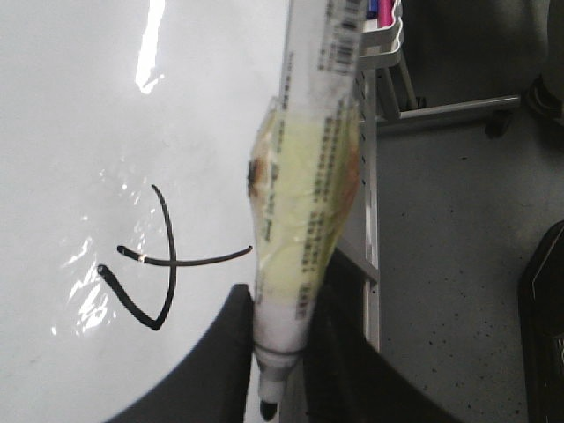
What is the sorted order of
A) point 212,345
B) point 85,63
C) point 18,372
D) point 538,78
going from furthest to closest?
point 538,78, point 85,63, point 18,372, point 212,345

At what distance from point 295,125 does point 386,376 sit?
0.049 metres

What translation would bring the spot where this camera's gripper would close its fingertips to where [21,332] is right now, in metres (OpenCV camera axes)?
(-0.116, 0.029, 0.079)

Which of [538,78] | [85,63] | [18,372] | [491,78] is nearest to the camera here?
[18,372]

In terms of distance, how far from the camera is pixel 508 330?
3.048 feet

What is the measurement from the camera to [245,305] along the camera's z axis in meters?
0.099

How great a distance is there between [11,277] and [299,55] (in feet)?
0.600

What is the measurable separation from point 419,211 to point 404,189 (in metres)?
0.073

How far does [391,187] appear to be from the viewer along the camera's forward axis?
3.752 ft

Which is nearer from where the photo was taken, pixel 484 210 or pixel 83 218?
pixel 83 218

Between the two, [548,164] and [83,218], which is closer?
[83,218]

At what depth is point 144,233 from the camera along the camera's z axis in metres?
0.235

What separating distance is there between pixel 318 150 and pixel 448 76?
120.2 centimetres

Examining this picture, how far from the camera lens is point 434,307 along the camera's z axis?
1.000 metres

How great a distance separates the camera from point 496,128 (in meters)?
1.077

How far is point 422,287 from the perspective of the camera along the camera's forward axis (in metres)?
1.025

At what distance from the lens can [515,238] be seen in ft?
3.252

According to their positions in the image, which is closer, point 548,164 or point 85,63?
point 85,63

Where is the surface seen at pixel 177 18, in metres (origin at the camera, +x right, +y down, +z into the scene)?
(-0.069, -0.114, 0.286)

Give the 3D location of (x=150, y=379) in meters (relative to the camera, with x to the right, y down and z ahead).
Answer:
(-0.065, 0.091, 0.214)

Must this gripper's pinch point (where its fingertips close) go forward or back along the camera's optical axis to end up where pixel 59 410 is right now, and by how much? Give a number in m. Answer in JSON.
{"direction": "forward", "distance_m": 0.077}

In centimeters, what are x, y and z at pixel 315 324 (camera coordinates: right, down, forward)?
(0.7, 2.8, 9.5)

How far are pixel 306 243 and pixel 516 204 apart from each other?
1067 millimetres

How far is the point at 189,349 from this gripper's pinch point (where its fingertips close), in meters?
0.129

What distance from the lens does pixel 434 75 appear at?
1183mm

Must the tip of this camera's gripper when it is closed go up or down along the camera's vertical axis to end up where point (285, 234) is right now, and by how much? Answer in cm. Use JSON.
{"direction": "up", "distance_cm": 2.4}

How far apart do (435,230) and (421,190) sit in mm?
110
